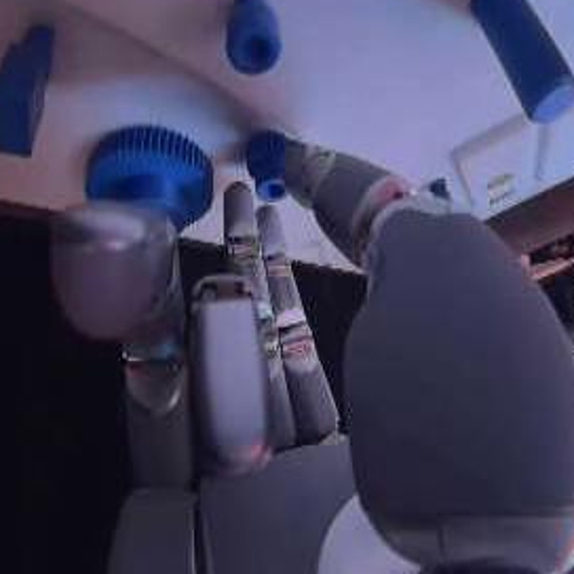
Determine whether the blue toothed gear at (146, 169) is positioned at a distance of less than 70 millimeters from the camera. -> no
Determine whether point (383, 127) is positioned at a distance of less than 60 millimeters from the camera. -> no
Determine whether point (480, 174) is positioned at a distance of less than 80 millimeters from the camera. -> no
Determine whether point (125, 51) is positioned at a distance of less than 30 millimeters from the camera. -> no
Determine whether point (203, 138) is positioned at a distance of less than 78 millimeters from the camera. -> no
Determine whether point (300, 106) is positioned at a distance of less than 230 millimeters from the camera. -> yes
